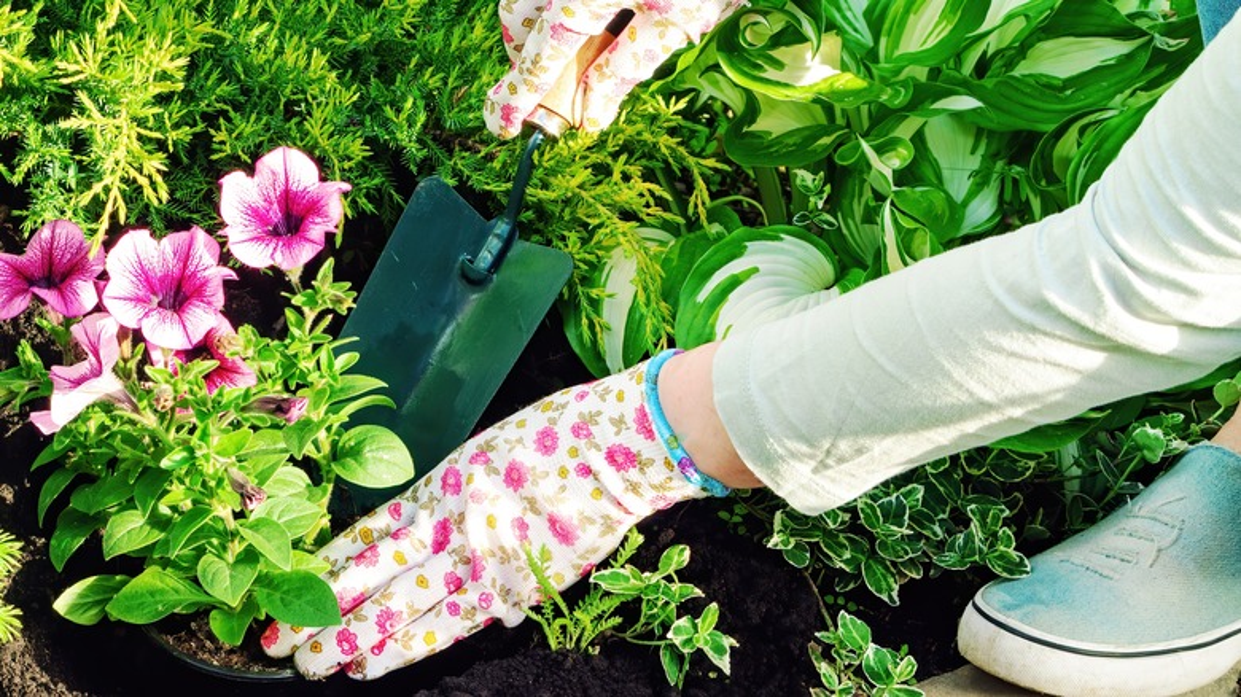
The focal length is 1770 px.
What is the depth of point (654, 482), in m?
0.851
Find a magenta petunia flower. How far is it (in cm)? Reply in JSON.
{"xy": [167, 285], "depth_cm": 78.0}
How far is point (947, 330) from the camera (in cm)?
74.3
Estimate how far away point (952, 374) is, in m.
0.749
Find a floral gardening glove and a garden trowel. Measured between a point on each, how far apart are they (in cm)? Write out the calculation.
Floral gardening glove: at (495, 524), depth ~ 87.2 cm
Garden trowel: at (459, 299), depth ~ 100.8 cm
Difference across the image ~ 11.8 cm
Depth difference = 100.8 - 87.2 = 13.6 cm
Total distance = sqrt(difference across the image**2 + depth difference**2) = sqrt(11.8**2 + 13.6**2) = 18.0 cm
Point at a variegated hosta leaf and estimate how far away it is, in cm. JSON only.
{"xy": [753, 282], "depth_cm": 99.2}
